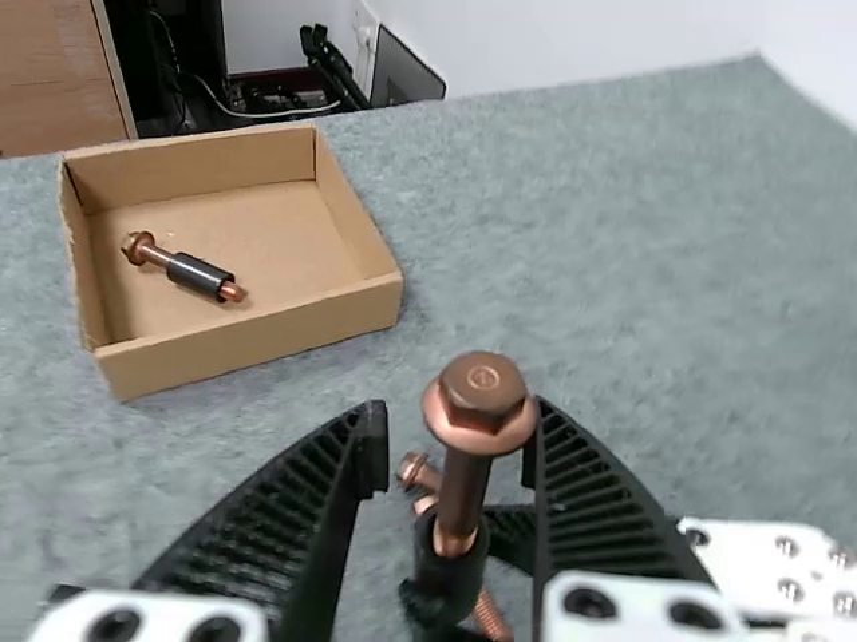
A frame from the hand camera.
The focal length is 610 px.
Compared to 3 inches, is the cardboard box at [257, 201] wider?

yes

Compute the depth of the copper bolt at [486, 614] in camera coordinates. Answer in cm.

25.8

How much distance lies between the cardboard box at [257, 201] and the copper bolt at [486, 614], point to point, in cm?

30.0

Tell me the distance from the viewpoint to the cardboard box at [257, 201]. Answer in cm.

42.5

